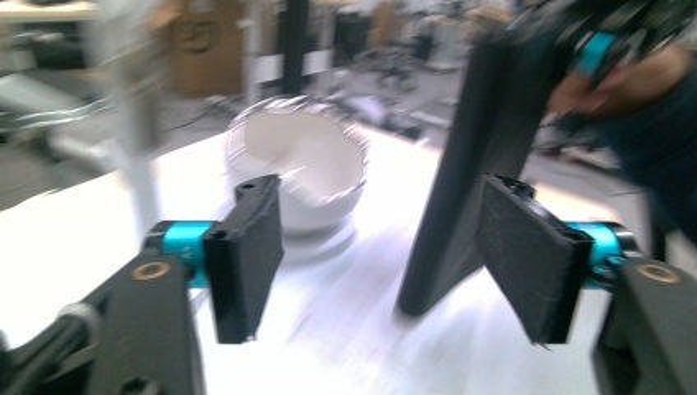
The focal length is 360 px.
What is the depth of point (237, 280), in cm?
8.2
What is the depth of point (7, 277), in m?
0.263
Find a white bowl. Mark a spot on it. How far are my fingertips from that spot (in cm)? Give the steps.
Where the fingertips would meet: at (379, 220), depth ~ 11.4 cm
White bowl: at (293, 140), depth ~ 35.7 cm
Ahead = object depth - fingertip depth = 35.7 - 11.4 = 24.3 cm
Right of the fingertips ~ -6.5 cm
Down from the fingertips ~ -6.4 cm
Straight-line distance = sqrt(ahead**2 + right**2 + down**2) = sqrt(24.3**2 + (-6.5)**2 + (-6.4)**2) = 26.0 cm
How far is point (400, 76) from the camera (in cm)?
363.3
